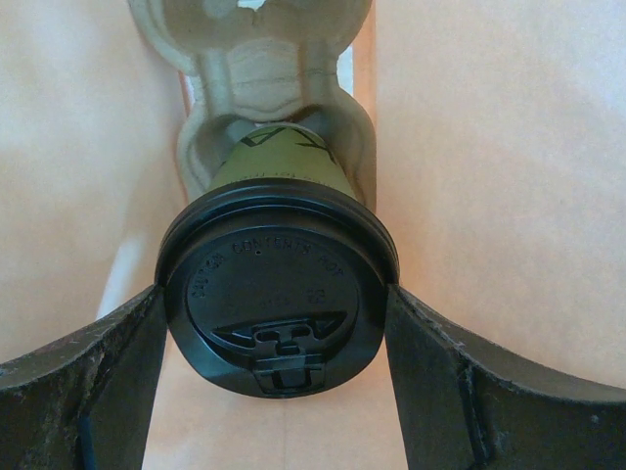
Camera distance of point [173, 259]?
That's 13.4cm.

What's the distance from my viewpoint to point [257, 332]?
The camera is 14.6cm from point [257, 332].

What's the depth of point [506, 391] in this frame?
7.0cm from the camera.

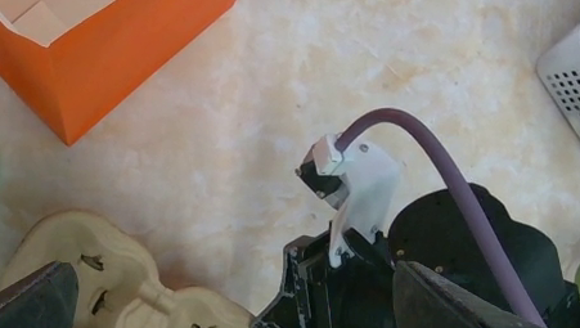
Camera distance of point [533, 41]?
That's 67.5cm.

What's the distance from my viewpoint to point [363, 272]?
The camera is 35.0cm from point [363, 272].

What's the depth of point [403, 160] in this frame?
59.7cm from the camera.

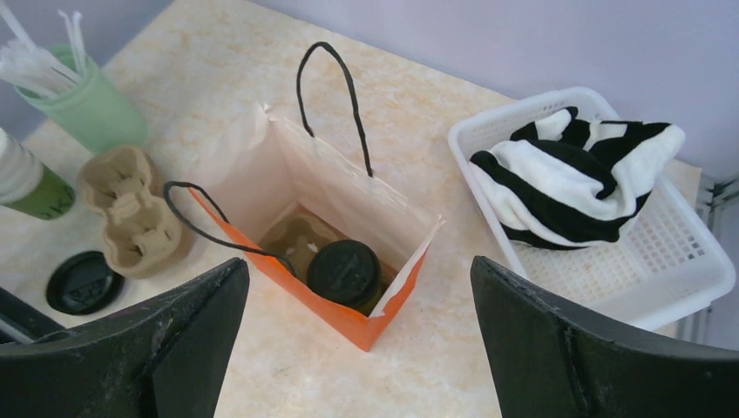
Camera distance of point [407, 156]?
That's 66.3cm.

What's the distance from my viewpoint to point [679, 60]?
The camera is 53.5cm from point [679, 60].

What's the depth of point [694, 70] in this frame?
53.6cm from the camera.

